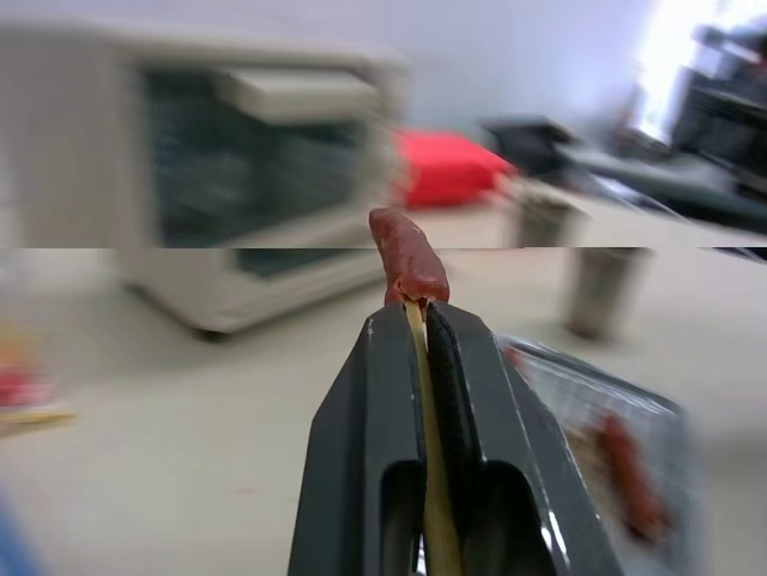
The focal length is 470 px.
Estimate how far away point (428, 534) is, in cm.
6.4
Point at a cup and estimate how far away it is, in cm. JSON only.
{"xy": [605, 270], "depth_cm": 40.1}
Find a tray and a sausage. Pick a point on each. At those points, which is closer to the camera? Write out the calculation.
Tray: pixel (577, 390), depth ~ 32.3 cm
Sausage: pixel (416, 276), depth ~ 11.1 cm
Depths: 11.1 < 32.3
Closer to the camera: sausage
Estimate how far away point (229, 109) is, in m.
0.30
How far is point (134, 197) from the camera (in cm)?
30.7
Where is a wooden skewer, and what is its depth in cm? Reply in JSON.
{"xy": [444, 549], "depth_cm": 6.3}
